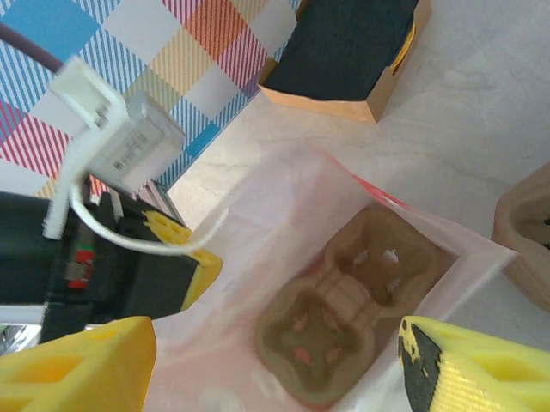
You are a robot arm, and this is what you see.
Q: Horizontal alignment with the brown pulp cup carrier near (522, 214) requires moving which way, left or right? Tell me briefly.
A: Confirmed: right.
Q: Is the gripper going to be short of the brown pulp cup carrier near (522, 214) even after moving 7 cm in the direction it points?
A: Yes.
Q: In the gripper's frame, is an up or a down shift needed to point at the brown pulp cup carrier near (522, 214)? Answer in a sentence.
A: Move the gripper down.
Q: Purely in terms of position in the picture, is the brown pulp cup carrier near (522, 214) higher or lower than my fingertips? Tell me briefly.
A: In the picture, the brown pulp cup carrier near (522, 214) appears higher than the fingertips.
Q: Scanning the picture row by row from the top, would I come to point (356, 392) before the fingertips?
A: No.
